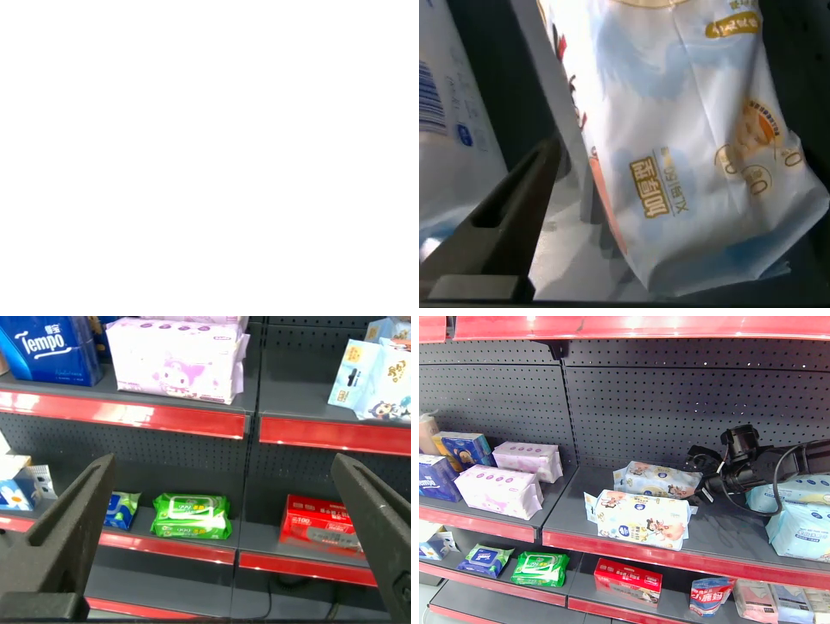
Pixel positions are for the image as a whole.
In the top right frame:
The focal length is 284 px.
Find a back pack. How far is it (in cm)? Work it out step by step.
Position in the image: (699, 147)
Edges: (589, 159), (776, 96)
Size in pixels = sqrt((776 - 589)^2 + (159 - 96)^2) = 197 px
True size: about 6.3 cm
Distance = focal length * true size / size in pixels = 284 * 6.3 / 197 = 9.1 cm
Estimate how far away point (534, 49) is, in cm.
18.0
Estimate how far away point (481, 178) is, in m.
0.125
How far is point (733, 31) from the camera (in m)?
0.086
